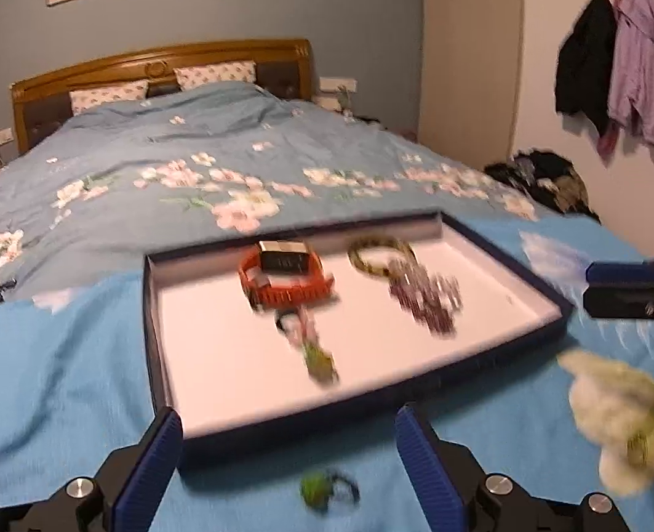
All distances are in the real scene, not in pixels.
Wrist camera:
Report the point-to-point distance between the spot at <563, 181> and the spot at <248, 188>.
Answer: Estimated: 58.2 inches.
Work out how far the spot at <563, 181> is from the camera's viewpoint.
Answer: 57.6 inches.
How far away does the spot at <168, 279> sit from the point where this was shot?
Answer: Its depth is about 11.5 inches.
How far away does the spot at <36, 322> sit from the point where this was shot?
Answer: Roughly 9.3 inches.
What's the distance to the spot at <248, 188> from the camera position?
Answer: Maybe 26.7 inches.
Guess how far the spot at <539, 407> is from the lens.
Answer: Looks like 7.9 inches.
